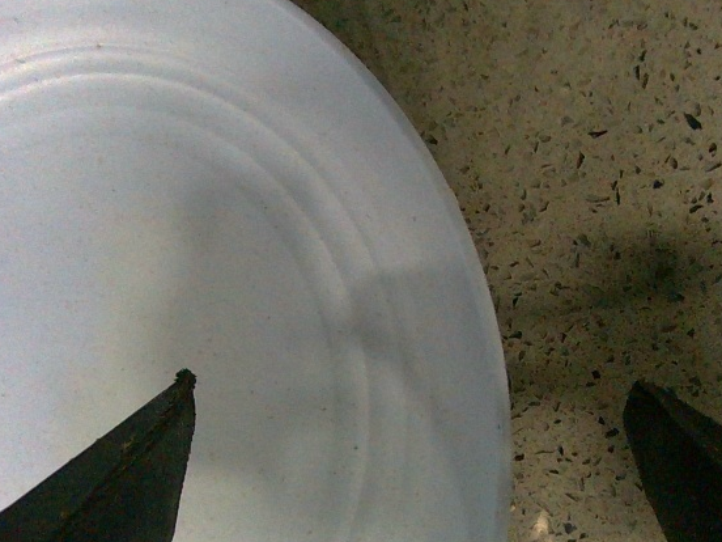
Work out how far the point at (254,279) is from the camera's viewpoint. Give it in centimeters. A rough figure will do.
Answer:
Estimated at 12 cm.
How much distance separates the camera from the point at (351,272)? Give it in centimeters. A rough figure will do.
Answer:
Around 11 cm.
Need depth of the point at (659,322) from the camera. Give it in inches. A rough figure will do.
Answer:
Roughly 4 in.
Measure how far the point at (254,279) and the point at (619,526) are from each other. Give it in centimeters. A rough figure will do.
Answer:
Approximately 10 cm.
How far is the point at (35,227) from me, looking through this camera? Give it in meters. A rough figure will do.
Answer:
About 0.14 m from the camera.
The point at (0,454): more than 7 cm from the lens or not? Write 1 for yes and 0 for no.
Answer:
1
